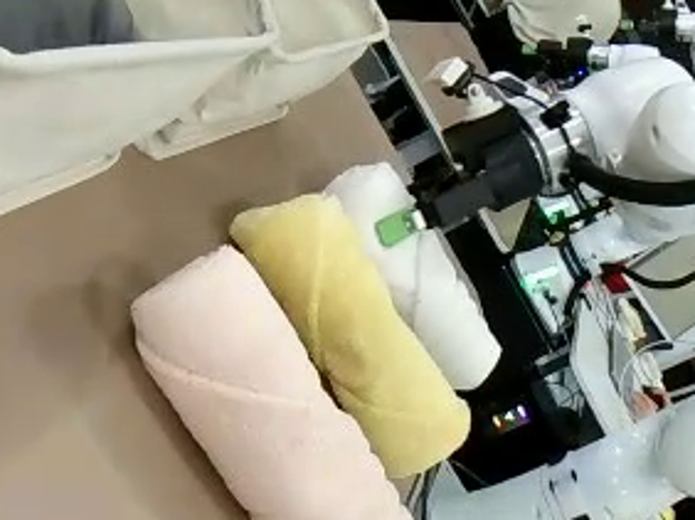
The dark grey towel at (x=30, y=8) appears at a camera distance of 16.0 in.
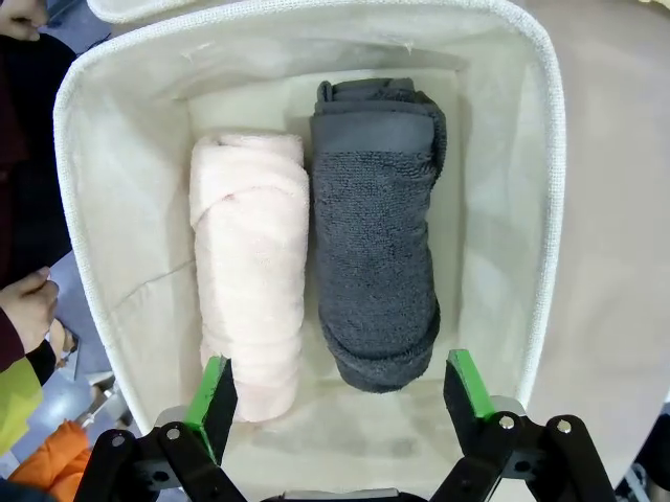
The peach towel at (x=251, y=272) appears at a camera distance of 9.1 in.
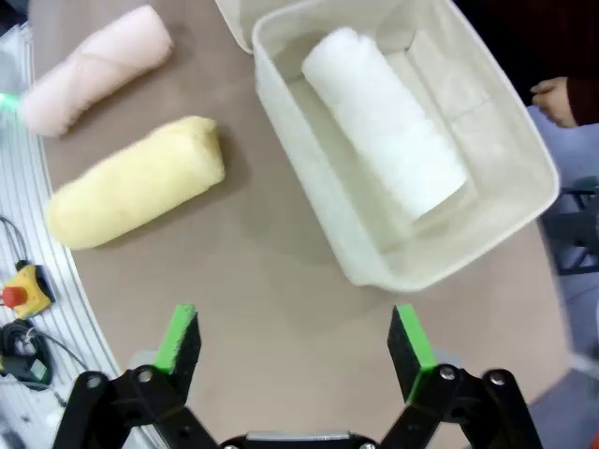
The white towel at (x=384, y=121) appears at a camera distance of 12.3 in.
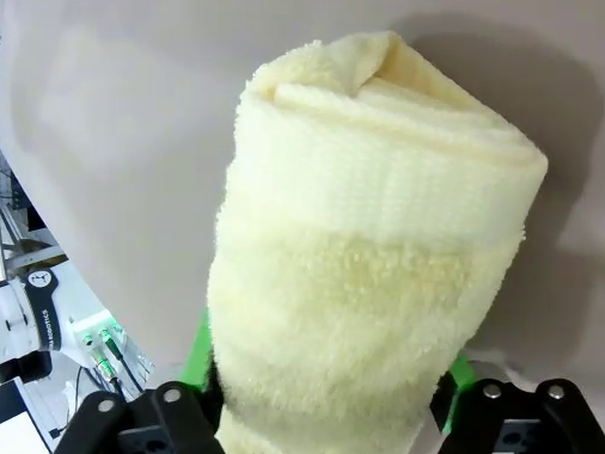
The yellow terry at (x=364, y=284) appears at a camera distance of 3.6 in.
